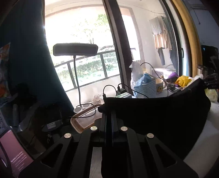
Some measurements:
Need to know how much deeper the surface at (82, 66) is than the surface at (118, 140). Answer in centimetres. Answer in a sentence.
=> Depth difference is 169.9 cm.
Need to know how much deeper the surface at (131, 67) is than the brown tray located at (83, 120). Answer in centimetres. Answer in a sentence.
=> Depth difference is 15.2 cm.
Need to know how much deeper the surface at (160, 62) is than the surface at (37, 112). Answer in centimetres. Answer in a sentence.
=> Depth difference is 158.0 cm.
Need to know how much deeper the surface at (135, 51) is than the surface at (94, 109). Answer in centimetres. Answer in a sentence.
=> Depth difference is 173.1 cm.
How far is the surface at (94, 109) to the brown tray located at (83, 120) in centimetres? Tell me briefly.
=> Best guess: 7.6 cm.
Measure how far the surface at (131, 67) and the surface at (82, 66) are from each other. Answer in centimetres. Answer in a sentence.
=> The distance is about 155.9 cm.
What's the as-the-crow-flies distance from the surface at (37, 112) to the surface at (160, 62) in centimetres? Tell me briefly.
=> ~245.2 cm
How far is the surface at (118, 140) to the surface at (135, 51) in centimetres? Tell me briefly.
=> Close to 242.6 cm.
